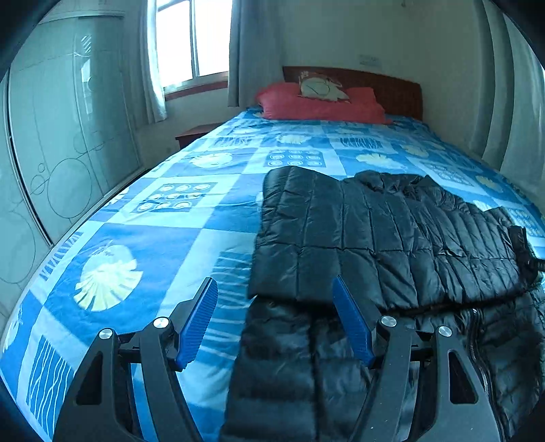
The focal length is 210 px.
Given the point at [337, 247] and the point at [232, 102], the farther one from the lens is the point at [232, 102].
Comparing the point at [286, 390] and the point at [353, 137], the smaller distance from the camera belongs to the point at [286, 390].
Looking through the camera, the point at [205, 237] is about 11.1 inches away.
From the lens, the point at [361, 89] is about 46.2 inches away.
The distance of the point at [361, 89] from the point at [286, 390] is about 65.3 inches.
The distance from the camera to the point at [319, 67] is 48.0 inches.
